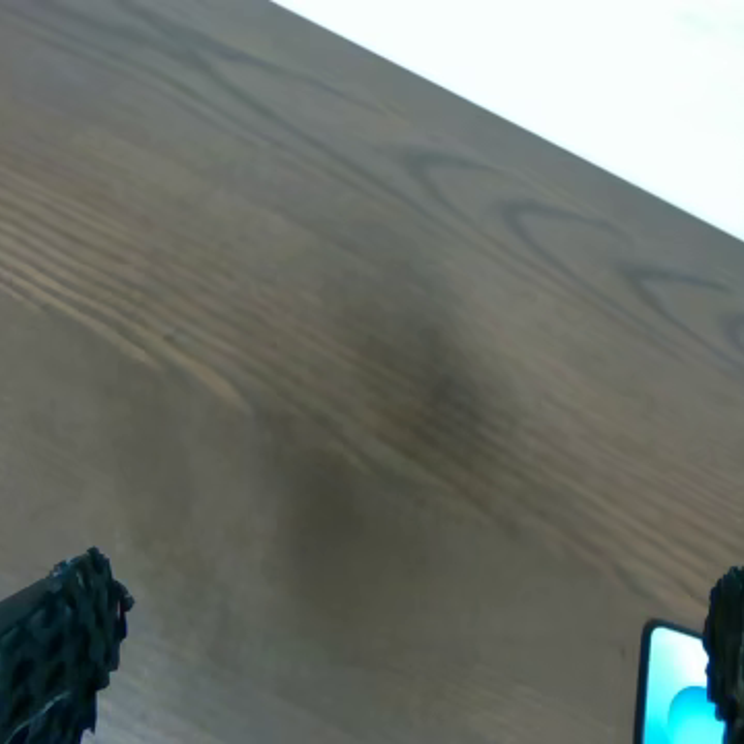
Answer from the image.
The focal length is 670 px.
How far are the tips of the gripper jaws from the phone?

14.3 inches

